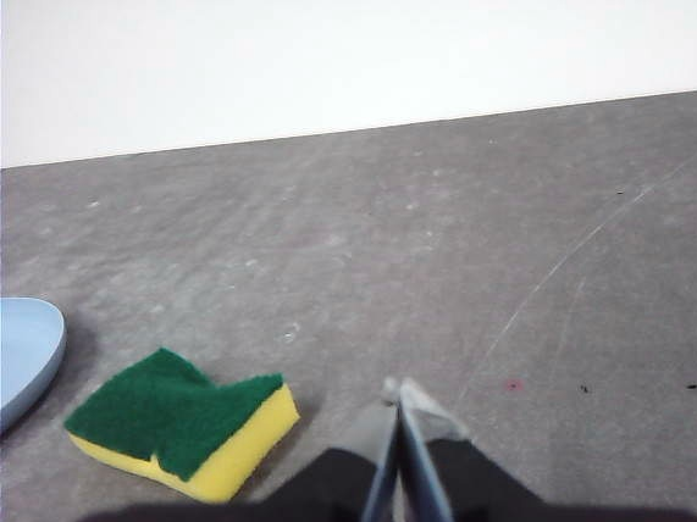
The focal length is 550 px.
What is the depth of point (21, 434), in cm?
33.9
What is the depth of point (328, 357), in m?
0.356
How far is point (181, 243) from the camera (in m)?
0.545
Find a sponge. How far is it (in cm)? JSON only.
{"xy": [161, 423], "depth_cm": 27.8}
